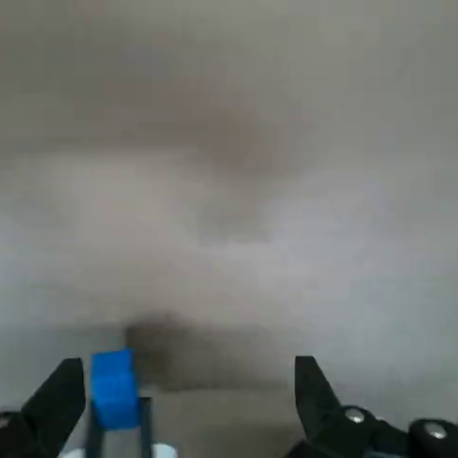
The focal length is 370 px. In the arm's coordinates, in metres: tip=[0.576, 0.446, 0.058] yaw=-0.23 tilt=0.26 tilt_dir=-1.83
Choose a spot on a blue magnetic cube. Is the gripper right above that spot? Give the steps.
Blue magnetic cube: pixel (113, 377)
Going straight down, the gripper lands at: (198, 295)
Offset right in the image ≈ -0.033 m
Offset up in the image ≈ -0.007 m
Image right, in the arm's axes = (cos(yaw), sin(yaw)) = (cos(-0.23), sin(-0.23)) = (0.974, -0.228)
Image up, in the arm's axes = (-sin(yaw), cos(yaw)) = (0.228, 0.974)
Move = offset right · image right + offset up · image up = -0.033 · (0.974, -0.228) + (-0.007) · (0.228, 0.974) = (-0.034, 0.001) m
New position = tip + move = (0.576, 0.446) + (-0.034, 0.001) = (0.542, 0.447) m
Length of the move = √((-0.034)² + 0.001²) = 0.034 m
Lined up (within 0.02 m)? 0.034 ≥ 0.02, so no
